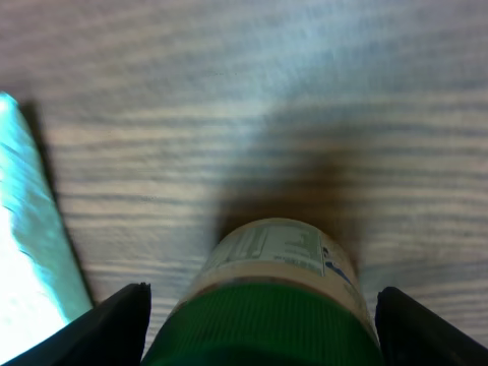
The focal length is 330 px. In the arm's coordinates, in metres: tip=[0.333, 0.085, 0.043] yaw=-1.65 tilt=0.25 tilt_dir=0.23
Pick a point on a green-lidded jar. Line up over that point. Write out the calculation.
Green-lidded jar: at (271, 310)
Where the gripper would land: (274, 238)
Gap right in the image ~ 0.003 m
Gap up in the image ~ 0.009 m, ignoring height (the point only appears below the landing spot because of the viewpoint)
Image right, in the arm's axes = (cos(yaw), sin(yaw)) = (cos(-1.65), sin(-1.65)) = (-0.079, -0.997)
Image up, in the arm's axes = (-sin(yaw), cos(yaw)) = (0.997, -0.079)
Move = gap right * image right + gap up * image up = 0.003 * (-0.079, -0.997) + 0.009 * (0.997, -0.079) = (0.009, -0.004) m
Target = tip + move = (0.333, 0.085) + (0.009, -0.004) = (0.342, 0.081) m
Distance to move = sqrt(0.009**2 + (-0.004)**2) = 0.010 m
Lined up to begin with (within 0.02 m)? 0.010 < 0.02, so yes
